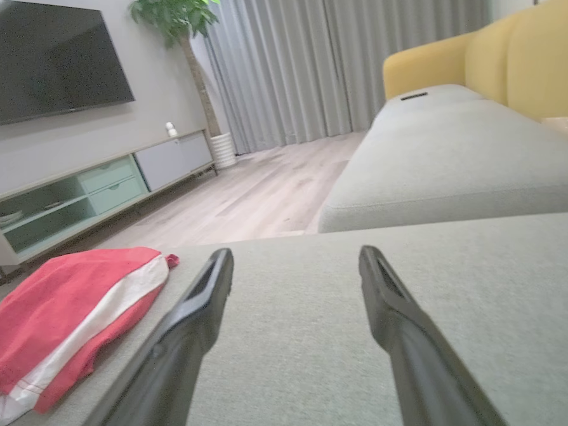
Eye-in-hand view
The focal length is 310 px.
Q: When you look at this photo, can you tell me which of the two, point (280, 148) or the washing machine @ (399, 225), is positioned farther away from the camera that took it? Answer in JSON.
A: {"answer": null}
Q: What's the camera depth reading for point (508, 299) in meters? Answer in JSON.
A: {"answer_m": 0.238}
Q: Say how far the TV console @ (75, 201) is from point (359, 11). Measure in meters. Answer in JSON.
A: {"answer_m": 3.128}
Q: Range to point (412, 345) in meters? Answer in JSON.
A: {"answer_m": 0.066}
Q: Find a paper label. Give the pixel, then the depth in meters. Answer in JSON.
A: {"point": null, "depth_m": null}
